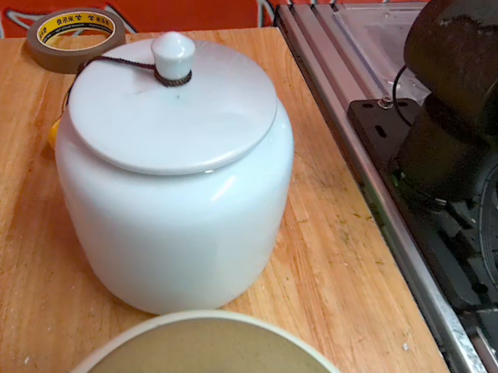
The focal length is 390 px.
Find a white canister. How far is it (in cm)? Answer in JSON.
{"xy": [176, 158], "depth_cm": 16.2}
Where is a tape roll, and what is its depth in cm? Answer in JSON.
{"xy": [72, 21], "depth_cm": 45.1}
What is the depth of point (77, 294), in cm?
24.3
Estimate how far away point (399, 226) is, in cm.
28.8
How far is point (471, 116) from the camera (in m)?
0.220
